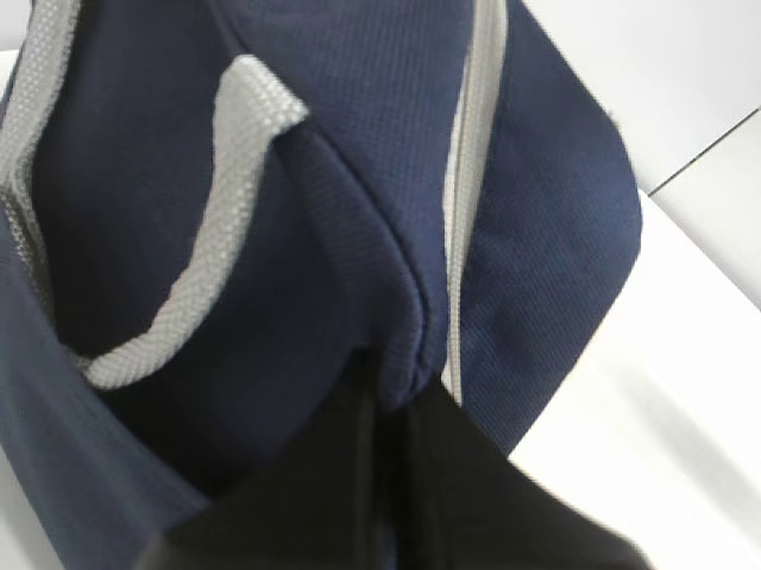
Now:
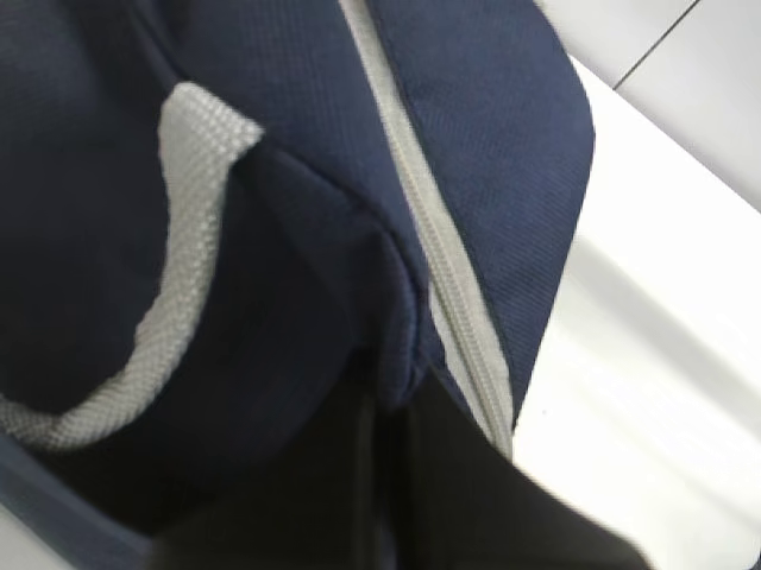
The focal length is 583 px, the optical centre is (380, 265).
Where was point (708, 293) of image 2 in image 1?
[730, 409]
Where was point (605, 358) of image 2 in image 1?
[625, 462]
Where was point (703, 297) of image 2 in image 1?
[725, 412]
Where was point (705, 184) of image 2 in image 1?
[733, 299]
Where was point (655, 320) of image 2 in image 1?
[677, 429]
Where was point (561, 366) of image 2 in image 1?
[582, 464]
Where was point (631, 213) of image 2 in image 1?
[660, 318]
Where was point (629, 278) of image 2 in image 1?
[654, 383]
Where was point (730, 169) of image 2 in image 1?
[759, 287]
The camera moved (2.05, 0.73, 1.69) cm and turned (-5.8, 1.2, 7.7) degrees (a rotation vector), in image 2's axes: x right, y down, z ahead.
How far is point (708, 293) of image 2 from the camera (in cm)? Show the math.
Same point in image 1: (730, 409)
Lens distortion: small
Without the rotation = (730, 409) rotated by (5.8, -1.2, -7.7) degrees = (720, 301)
Shift in x = 720 - 708 = 12 px
Pixels from centre = 720 - 380 = 340 px
Depth = (focal length · move right - pixels from centre · move ahead) / shift = (583 · 2.05 - 340 · 1.69) / 12 = (1195.15 - 574.6) / 12 = 620.55 / 12 = 51.7 cm
